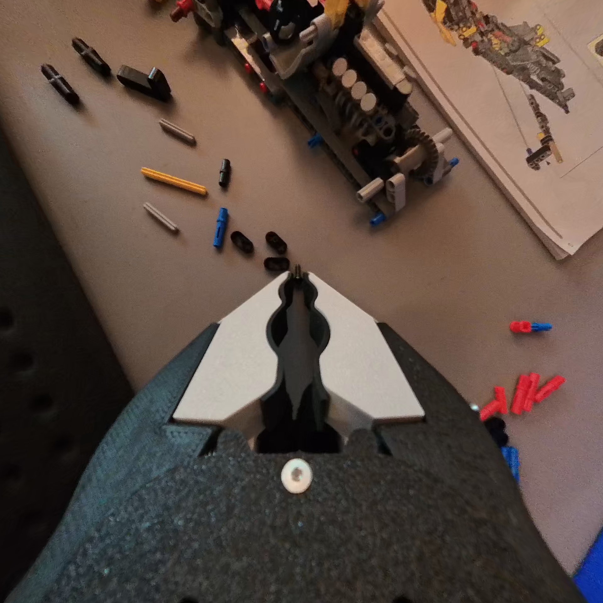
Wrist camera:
### Say how far the spot at pixel (57, 313) is from the spot at pixel (252, 347). Answer in cm. Round it.
Approximately 11 centimetres.

### Say how far the spot at pixel (362, 206) is from the spot at pixel (560, 455). Answer in cm. Round it.
Approximately 20 centimetres.

### Say how far the spot at pixel (496, 60) is from the spot at pixel (337, 45). Answer in cm. Round it.
Approximately 13 centimetres.

### In terms of depth, which comes first from the camera: the spot at pixel (252, 347) or the spot at pixel (496, 60)?
Closer: the spot at pixel (252, 347)

### Let me know how far beyond the spot at pixel (34, 512) the spot at pixel (560, 455) sits along the viewing direction. Answer in cm. Round it.
It's 4 centimetres deeper.

### how far away is the spot at pixel (362, 206) from the camera in this shot
Answer in cm. Round it.
It's 16 centimetres away.

### Tell me the distance from the camera to the spot at pixel (57, 313). Answer in cm. Round it.
Looks like 13 centimetres.

